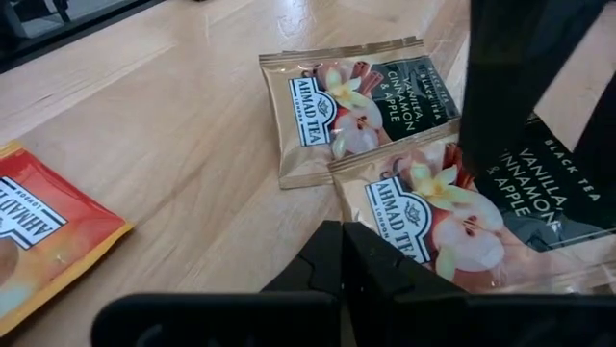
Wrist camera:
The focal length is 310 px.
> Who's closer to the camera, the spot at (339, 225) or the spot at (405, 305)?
the spot at (405, 305)
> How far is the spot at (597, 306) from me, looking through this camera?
0.035 m
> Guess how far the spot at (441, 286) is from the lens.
0.060 m
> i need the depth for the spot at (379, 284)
0.065 m
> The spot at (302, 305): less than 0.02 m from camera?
no
